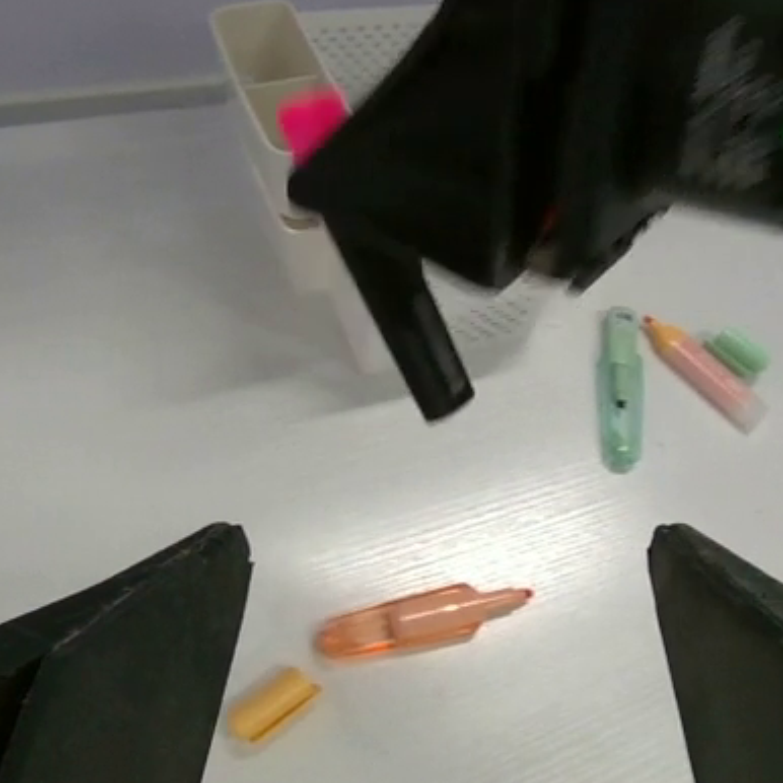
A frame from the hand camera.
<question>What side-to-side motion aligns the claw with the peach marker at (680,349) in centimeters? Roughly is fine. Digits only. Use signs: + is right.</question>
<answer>14</answer>
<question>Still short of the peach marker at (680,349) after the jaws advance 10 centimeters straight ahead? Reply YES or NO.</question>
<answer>YES.</answer>
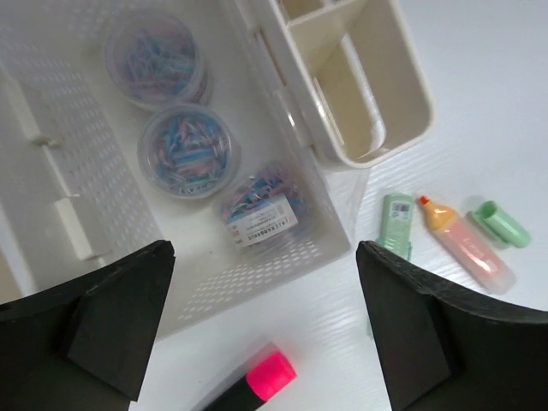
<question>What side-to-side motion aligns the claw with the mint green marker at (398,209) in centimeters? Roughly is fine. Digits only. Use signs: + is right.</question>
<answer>10</answer>
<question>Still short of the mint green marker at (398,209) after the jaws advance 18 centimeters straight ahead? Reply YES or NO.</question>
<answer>NO.</answer>
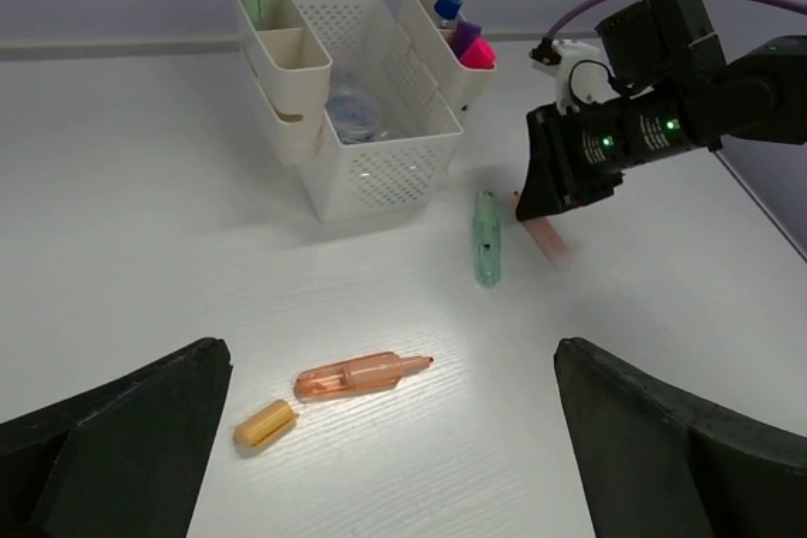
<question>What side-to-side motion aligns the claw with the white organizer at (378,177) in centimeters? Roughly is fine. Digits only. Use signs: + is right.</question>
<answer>-2</answer>
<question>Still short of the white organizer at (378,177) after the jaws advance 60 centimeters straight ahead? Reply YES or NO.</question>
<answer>NO.</answer>
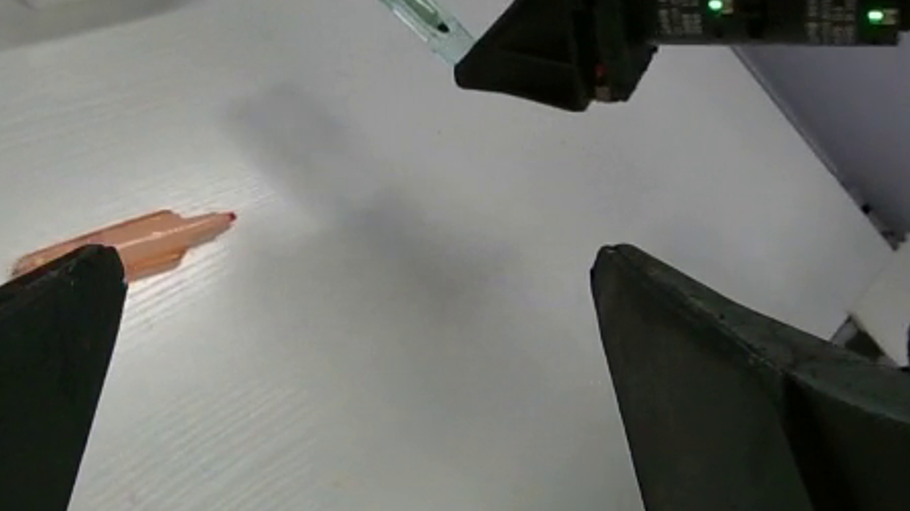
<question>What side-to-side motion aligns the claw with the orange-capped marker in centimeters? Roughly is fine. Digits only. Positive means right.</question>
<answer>-11</answer>
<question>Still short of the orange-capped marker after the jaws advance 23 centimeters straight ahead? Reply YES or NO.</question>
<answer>NO.</answer>
